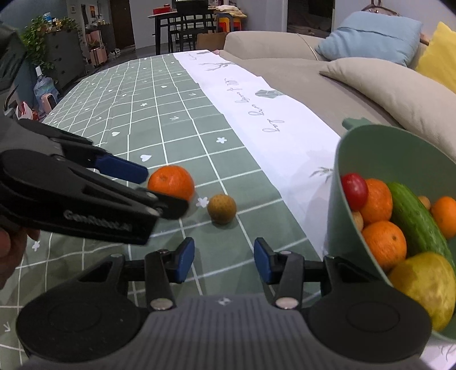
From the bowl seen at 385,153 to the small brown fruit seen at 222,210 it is 163 millimetres.
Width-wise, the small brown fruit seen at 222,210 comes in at 23 millimetres.
